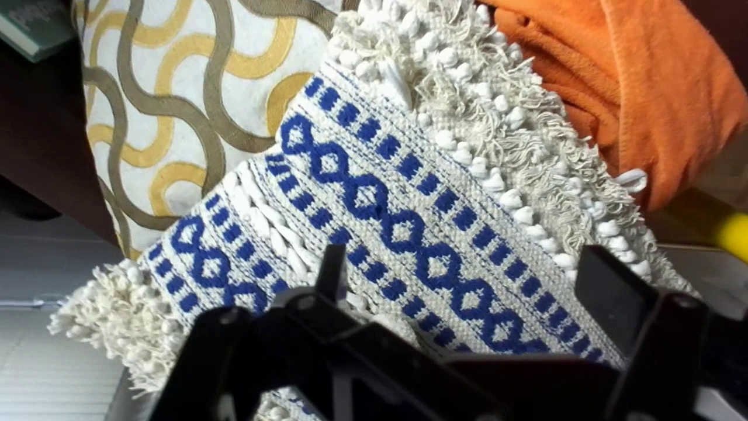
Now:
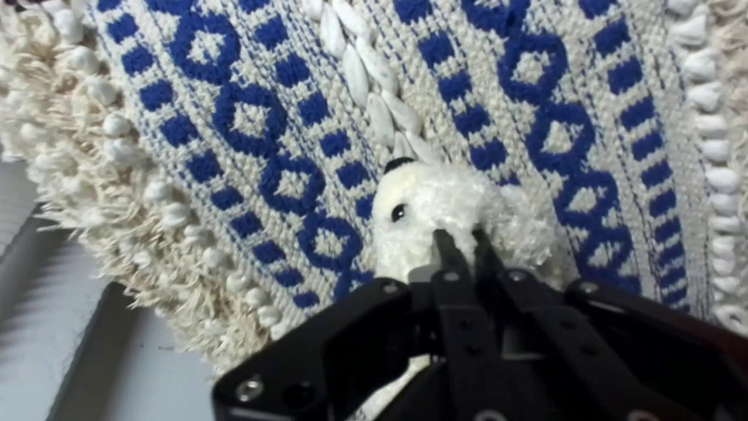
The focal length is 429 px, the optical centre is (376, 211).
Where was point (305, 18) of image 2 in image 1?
[262, 239]
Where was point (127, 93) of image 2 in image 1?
[172, 305]
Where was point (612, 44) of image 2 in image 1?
[448, 204]
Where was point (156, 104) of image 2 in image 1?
[189, 307]
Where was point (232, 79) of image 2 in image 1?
[230, 282]
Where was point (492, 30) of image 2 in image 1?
[370, 218]
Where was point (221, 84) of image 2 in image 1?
[224, 286]
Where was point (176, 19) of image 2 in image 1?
[192, 255]
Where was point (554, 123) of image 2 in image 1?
[430, 258]
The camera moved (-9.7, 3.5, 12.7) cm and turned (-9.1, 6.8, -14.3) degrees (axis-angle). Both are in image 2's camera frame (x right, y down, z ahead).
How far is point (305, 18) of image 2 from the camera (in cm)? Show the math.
In image 1: (262, 239)
Lens distortion: small
With the camera's turn undone = (262, 239) rotated by (9.1, -6.8, 14.3) degrees = (210, 134)
Shift in y = 134 − 18 = 116 px
Pixels from centre = 134 − 211 = -77 px
Depth = (focal length × move down − pixels from centre × move ahead) / shift = (429 × 3.5 − (-77) × 12.7) / 116 = (1501.5 − (-977.9)) / 116 = 2479.4 / 116 = 21.4 cm
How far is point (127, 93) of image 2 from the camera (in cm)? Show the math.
In image 1: (172, 305)
Lens distortion: small
With the camera's turn undone = (172, 305) rotated by (9.1, -6.8, 14.3) degrees = (99, 178)
Shift in y = 178 − 93 = 85 px
Pixels from centre = 178 − 211 = -33 px
Depth = (focal length × move down − pixels from centre × move ahead) / shift = (429 × 3.5 − (-33) × 12.7) / 85 = (1501.5 − (-419.1)) / 85 = 1920.6 / 85 = 22.6 cm
